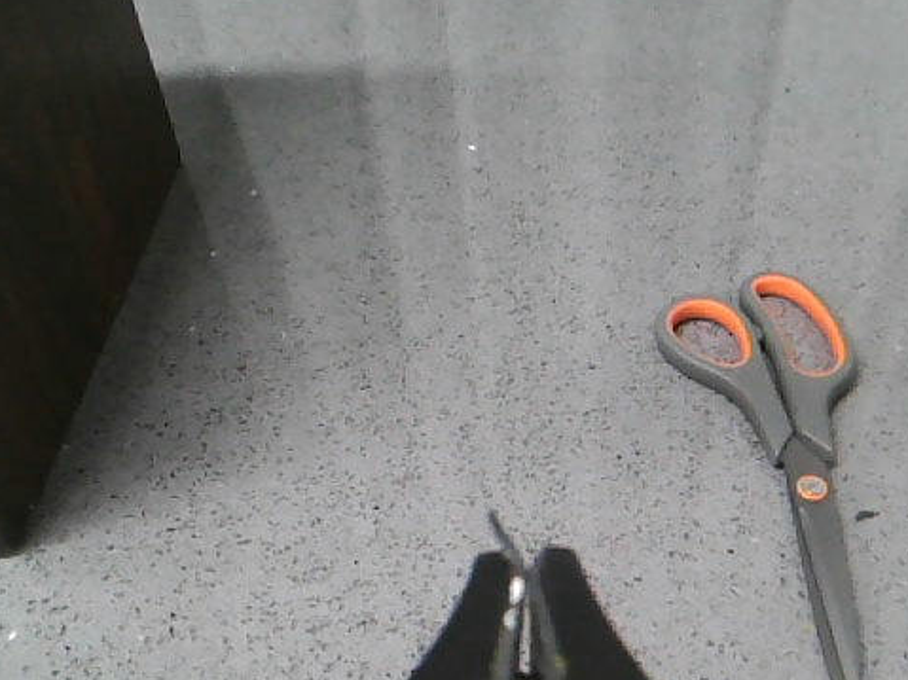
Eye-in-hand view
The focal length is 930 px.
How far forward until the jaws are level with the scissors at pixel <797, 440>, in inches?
9

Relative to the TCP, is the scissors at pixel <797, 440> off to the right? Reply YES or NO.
YES

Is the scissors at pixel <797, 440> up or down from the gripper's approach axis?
down

